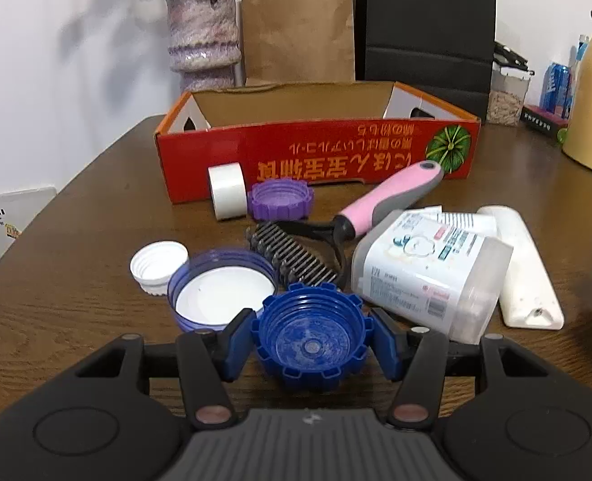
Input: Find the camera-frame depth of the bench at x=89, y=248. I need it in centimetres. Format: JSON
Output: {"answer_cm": 25.5}
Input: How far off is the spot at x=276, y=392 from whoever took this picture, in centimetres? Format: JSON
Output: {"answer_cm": 15.4}
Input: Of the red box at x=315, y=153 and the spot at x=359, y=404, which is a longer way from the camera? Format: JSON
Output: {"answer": "red box at x=315, y=153"}
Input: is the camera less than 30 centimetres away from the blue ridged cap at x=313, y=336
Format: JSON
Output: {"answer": true}
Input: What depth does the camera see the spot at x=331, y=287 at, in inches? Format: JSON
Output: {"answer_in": 6.2}
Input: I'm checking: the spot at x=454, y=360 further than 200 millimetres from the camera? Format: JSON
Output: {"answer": false}
